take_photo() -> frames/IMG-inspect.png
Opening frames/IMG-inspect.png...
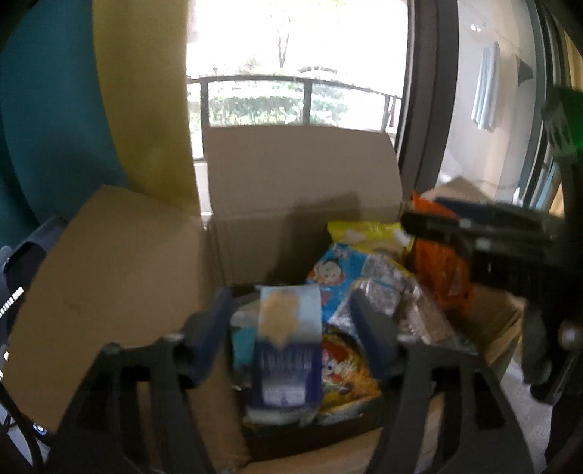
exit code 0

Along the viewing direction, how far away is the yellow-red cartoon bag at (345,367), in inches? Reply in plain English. In camera coordinates, the yellow-red cartoon bag at (345,367) has a depth of 6.7 inches.
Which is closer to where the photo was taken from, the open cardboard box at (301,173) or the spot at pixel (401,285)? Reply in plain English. Of the two, the open cardboard box at (301,173) and the spot at pixel (401,285), the one nearest the camera is the spot at pixel (401,285).
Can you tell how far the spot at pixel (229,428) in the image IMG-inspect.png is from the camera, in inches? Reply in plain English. Relative to the camera, the spot at pixel (229,428) in the image IMG-inspect.png sits at a depth of 3.4 inches.
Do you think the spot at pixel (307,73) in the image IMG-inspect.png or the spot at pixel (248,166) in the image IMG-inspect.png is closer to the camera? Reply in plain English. The nearer to the camera, of the spot at pixel (307,73) in the image IMG-inspect.png and the spot at pixel (248,166) in the image IMG-inspect.png, is the spot at pixel (248,166) in the image IMG-inspect.png.
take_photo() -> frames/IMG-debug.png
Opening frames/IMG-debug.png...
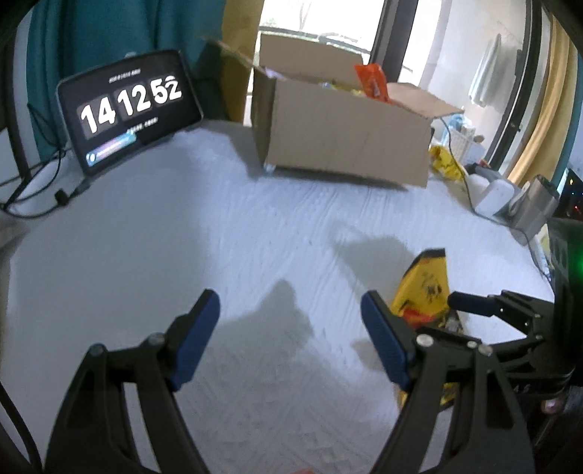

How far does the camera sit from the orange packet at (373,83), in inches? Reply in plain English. Seen from the camera, the orange packet at (373,83) lies at a depth of 13.3 inches.
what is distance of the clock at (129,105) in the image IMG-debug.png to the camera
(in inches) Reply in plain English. Seen from the camera, the clock at (129,105) in the image IMG-debug.png lies at a depth of 9.9 inches.
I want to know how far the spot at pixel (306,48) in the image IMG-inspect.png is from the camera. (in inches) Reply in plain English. Relative to the camera, the spot at pixel (306,48) in the image IMG-inspect.png sits at a depth of 49.3 inches.
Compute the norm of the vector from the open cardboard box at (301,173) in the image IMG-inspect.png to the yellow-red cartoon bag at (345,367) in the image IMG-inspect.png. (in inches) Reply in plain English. Measured in 3D, the distance from the open cardboard box at (301,173) in the image IMG-inspect.png to the yellow-red cartoon bag at (345,367) in the image IMG-inspect.png is 8.5 inches.
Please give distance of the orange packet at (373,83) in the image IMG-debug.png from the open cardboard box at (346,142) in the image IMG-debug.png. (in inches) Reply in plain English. The straight-line distance between the orange packet at (373,83) in the image IMG-debug.png and the open cardboard box at (346,142) in the image IMG-debug.png is 7.6 inches.
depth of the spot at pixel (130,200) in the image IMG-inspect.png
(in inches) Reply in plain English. From where the picture was taken, the spot at pixel (130,200) in the image IMG-inspect.png is about 6.7 inches away.
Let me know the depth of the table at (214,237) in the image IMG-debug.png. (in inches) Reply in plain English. The distance from the camera to the table at (214,237) in the image IMG-debug.png is 8.4 inches.
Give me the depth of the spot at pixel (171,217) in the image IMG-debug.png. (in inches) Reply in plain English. Seen from the camera, the spot at pixel (171,217) in the image IMG-debug.png lies at a depth of 8.6 inches.
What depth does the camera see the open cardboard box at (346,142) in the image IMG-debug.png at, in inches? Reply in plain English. The z-distance from the camera to the open cardboard box at (346,142) in the image IMG-debug.png is 10.9 inches.
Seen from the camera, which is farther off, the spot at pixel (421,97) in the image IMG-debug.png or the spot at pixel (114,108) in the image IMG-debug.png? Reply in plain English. Seen from the camera, of the spot at pixel (421,97) in the image IMG-debug.png and the spot at pixel (114,108) in the image IMG-debug.png the further one is the spot at pixel (421,97) in the image IMG-debug.png.
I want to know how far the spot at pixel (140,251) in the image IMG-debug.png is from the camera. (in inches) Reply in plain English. In camera coordinates, the spot at pixel (140,251) in the image IMG-debug.png has a depth of 7.1 inches.
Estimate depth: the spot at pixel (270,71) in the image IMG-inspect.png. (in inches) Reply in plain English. The spot at pixel (270,71) in the image IMG-inspect.png lies at roughly 51.7 inches from the camera.
